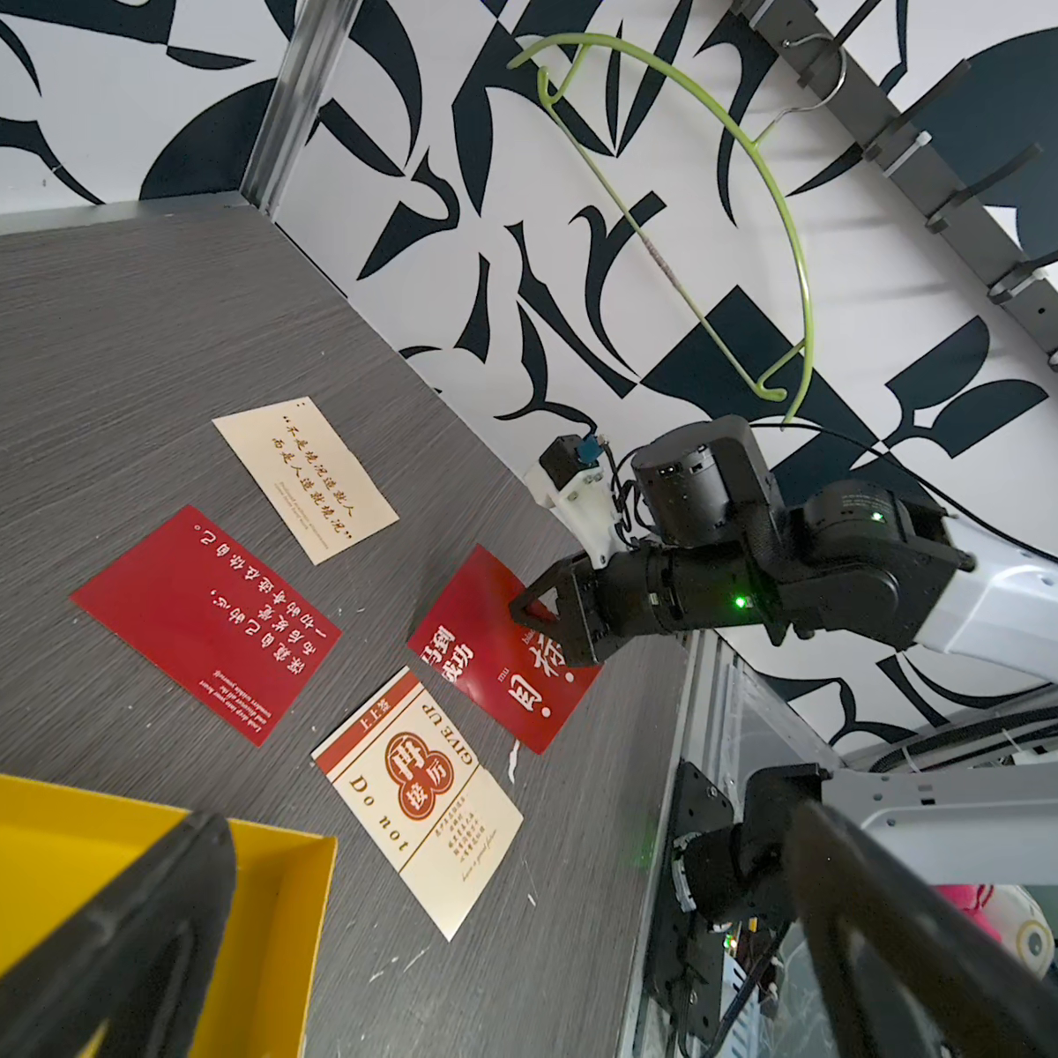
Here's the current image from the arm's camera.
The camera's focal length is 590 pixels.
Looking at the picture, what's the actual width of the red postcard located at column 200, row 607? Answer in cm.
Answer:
9.6 cm
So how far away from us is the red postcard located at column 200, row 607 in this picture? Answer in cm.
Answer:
39.8 cm
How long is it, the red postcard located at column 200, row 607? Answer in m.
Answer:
0.141 m
